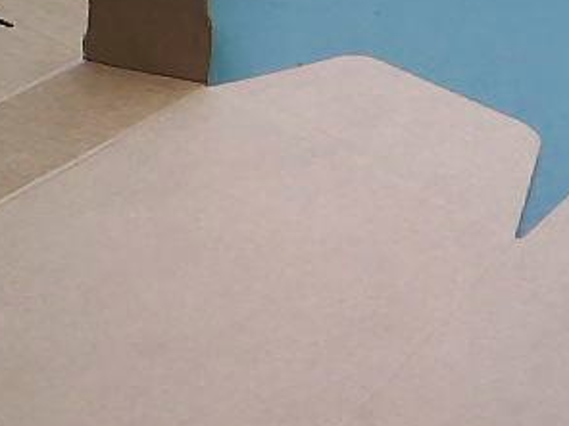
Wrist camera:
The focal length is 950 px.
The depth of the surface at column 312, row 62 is 0.566 meters.
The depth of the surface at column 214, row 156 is 0.480 meters.
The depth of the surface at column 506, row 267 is 0.420 meters.
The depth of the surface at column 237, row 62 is 0.562 meters.
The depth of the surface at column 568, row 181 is 0.476 meters.
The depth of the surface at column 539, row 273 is 0.417 meters.
